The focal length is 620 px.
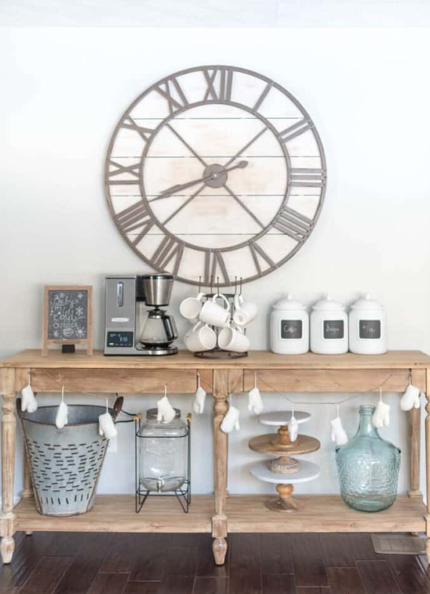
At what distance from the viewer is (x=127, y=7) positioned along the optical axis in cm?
267

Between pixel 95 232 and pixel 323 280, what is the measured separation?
108 cm

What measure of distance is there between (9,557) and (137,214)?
1.55 metres

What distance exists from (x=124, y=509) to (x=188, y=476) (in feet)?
1.00

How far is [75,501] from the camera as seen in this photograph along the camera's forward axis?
2.54 metres

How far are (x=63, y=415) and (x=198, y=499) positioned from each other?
716 mm

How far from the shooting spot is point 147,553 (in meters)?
2.57

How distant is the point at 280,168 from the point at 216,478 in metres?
1.40

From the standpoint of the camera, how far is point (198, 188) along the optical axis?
2853 mm

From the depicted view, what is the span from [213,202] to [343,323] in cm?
80

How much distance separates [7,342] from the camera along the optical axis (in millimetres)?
2898

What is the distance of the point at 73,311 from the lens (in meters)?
2.73

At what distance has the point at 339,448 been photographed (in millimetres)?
2697

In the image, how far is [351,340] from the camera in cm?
271

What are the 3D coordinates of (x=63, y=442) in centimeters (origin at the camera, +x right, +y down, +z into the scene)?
(-62, 59, 252)

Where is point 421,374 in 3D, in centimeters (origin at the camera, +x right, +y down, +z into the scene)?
(82, 31, 244)

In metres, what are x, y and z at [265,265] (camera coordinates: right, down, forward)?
(0.23, -0.14, 2.84)

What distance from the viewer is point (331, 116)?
2850 millimetres
